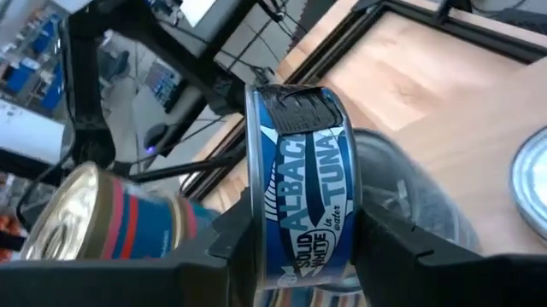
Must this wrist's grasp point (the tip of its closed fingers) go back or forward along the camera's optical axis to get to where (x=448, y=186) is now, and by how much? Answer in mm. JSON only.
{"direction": "forward", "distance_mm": 149}

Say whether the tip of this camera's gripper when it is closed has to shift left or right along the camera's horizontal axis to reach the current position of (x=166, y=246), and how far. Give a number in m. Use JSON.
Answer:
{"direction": "left", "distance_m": 0.065}

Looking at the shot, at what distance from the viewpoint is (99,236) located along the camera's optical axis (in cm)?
11.4

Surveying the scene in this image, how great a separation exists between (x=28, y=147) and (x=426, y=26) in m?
4.788

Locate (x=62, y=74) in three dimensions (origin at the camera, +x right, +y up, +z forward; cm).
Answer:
(-31.4, 11.9, 40.2)

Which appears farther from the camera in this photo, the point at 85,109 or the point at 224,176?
the point at 224,176

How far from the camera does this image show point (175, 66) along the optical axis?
534 mm

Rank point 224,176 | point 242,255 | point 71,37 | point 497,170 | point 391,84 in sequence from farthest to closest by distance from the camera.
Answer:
point 224,176 > point 391,84 > point 71,37 > point 497,170 > point 242,255

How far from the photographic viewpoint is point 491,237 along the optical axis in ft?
0.728

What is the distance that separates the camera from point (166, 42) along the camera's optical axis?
0.509 meters

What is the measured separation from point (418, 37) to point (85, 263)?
2.041 feet

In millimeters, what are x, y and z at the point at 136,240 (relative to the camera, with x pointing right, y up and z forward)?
(-64, -38, 125)

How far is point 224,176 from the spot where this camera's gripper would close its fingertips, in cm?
65.3

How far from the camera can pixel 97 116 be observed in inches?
16.18

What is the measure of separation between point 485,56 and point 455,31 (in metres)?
0.072

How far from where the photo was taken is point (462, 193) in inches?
9.76

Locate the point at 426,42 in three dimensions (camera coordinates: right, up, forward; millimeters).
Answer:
(275, 212, 513)

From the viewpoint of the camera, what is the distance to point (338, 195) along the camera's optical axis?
82mm

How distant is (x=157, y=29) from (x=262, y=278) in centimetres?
53.1

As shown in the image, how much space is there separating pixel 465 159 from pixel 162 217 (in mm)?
262

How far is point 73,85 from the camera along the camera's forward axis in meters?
0.397

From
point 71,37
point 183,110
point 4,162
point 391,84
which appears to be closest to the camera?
point 71,37

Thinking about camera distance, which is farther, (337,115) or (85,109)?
(85,109)

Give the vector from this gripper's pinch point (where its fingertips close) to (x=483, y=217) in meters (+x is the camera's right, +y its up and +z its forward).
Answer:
(0.161, -0.033, 0.121)

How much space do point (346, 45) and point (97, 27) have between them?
0.484m

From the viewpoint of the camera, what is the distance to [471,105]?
27.5cm

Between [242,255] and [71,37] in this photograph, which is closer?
[242,255]
